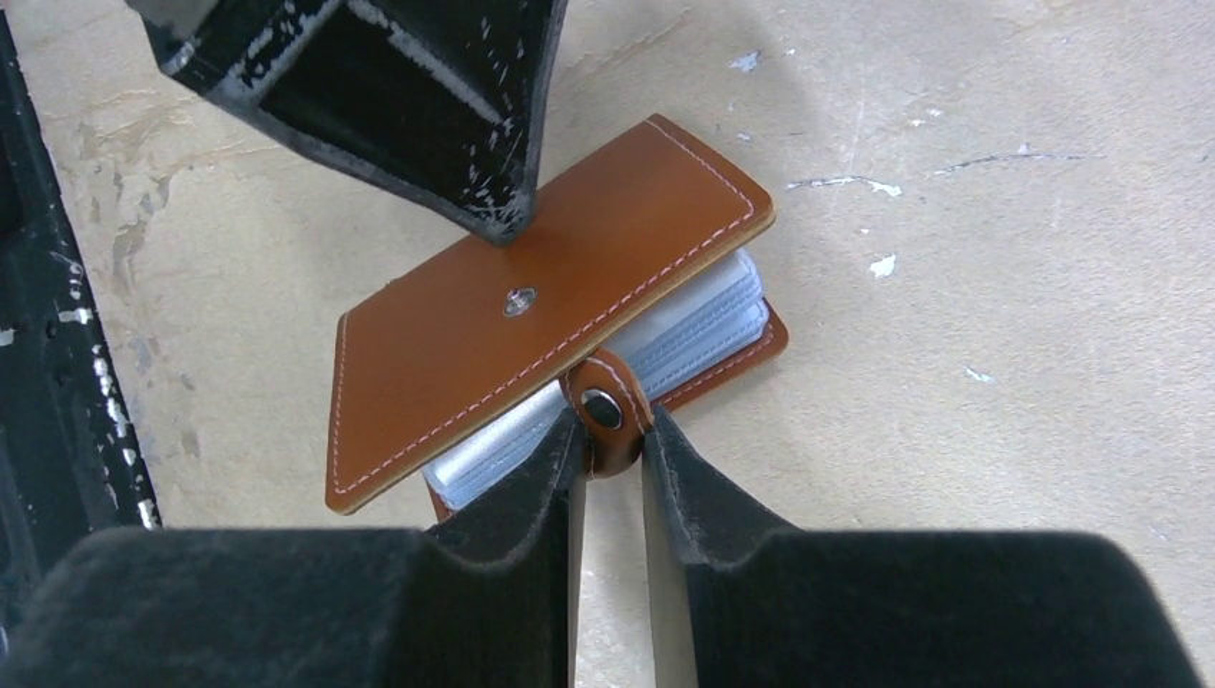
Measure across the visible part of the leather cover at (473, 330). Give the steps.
Actual size ≈ 10.2 cm
Edges: (331, 424), (728, 162)
Size in pixels = √((728 − 331)² + (424 − 162)²) = 476 px
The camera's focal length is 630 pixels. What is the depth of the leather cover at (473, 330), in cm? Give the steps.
Depth = focal length × actual size / size in pixels = 630 × 10.2 / 476 = 13.5 cm
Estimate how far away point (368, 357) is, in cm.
14.7
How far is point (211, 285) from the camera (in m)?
0.202
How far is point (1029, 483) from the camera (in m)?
0.155
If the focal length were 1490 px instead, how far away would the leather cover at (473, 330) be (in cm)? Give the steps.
Depth = focal length × actual size / size in pixels = 1490 × 10.2 / 476 = 31.9 cm
